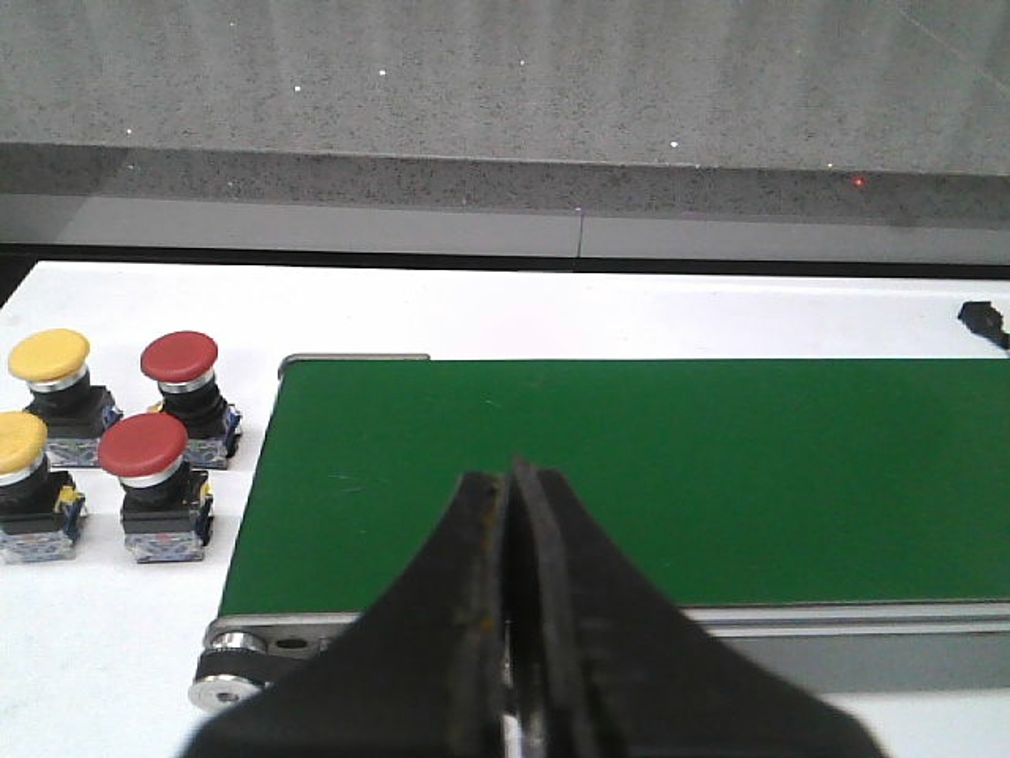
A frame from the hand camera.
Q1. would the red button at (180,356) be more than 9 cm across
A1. no

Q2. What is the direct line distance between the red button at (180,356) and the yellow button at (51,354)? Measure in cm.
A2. 6.4 cm

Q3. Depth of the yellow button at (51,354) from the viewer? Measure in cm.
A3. 40.0 cm

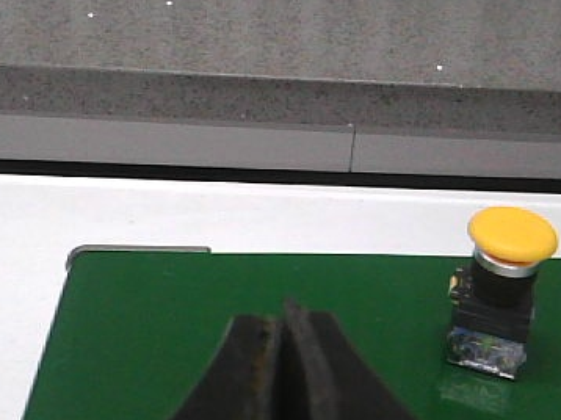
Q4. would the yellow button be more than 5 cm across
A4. no

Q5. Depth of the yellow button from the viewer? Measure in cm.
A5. 33.8 cm

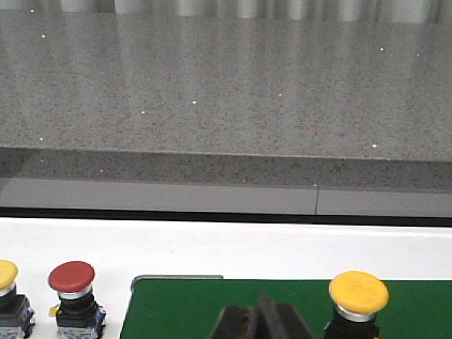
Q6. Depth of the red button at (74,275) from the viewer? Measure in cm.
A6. 45.2 cm

